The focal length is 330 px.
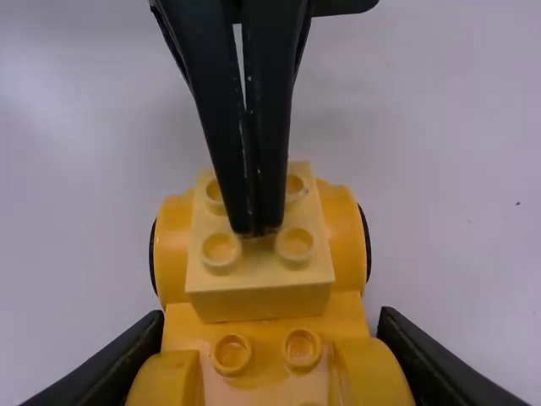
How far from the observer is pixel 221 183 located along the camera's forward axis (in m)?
0.064

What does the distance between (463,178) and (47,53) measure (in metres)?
0.247

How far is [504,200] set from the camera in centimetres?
12.9

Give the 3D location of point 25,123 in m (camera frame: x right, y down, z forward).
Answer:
(-0.125, -0.043, 0.167)

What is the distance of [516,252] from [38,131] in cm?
21.4

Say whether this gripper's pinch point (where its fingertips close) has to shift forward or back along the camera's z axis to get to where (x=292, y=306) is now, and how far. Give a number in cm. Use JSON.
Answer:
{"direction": "back", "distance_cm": 1.9}

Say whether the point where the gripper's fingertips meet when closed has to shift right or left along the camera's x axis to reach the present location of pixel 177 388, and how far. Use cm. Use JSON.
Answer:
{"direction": "left", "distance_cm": 2.0}

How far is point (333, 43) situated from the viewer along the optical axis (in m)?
0.203

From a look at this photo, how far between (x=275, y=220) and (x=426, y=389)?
46 mm

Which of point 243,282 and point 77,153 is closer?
point 243,282

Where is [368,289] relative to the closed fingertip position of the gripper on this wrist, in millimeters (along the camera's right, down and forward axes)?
(31, -7, 15)

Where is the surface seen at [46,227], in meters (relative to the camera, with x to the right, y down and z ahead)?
(-0.089, 0.008, 0.129)

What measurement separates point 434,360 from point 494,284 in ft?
0.204

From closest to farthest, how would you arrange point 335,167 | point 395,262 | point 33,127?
point 395,262 < point 335,167 < point 33,127

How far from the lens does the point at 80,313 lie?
0.108 m

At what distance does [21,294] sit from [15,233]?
1.11 inches

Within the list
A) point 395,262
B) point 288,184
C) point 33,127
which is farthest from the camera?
point 33,127

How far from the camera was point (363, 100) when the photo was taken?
0.169 meters

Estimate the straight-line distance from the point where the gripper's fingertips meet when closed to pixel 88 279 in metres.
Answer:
0.069

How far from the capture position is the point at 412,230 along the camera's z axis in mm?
123

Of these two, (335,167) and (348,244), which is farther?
(335,167)

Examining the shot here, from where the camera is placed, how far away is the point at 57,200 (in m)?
0.137

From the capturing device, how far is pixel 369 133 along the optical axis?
0.154 meters

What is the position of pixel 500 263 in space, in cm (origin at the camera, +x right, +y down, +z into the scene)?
(7.9, 2.0, 11.4)

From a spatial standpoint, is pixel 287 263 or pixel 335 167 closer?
pixel 287 263

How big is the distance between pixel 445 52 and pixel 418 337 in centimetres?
18.4

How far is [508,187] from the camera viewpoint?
0.437 ft
